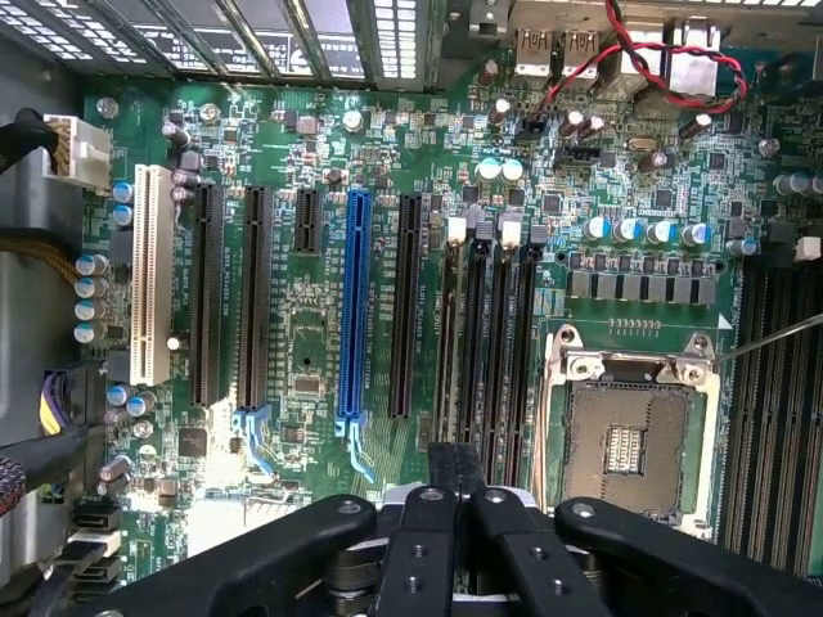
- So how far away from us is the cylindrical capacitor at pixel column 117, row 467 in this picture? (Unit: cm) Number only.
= 20.5
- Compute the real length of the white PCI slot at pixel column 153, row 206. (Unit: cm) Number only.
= 8.3
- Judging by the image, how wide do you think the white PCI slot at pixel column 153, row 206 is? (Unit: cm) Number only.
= 1.4
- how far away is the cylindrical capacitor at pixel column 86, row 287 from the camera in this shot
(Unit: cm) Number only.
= 19.8
